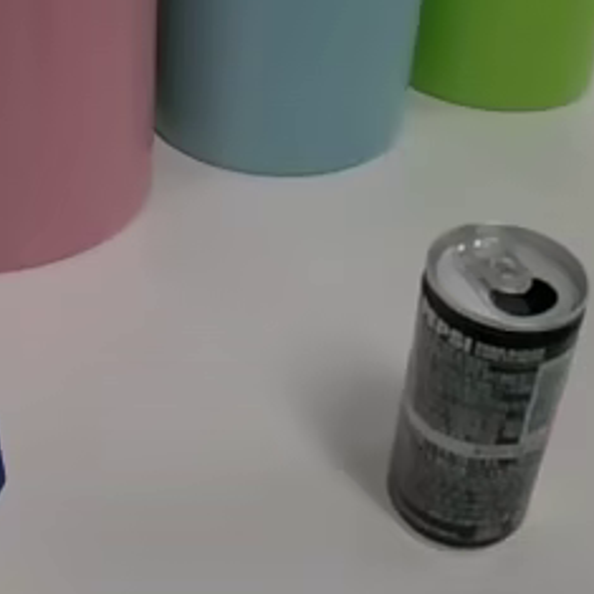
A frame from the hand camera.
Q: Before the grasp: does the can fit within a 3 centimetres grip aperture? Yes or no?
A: No.
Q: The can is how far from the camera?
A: Depth: 29.2 centimetres.
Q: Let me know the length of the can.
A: Probably 11.0 centimetres.
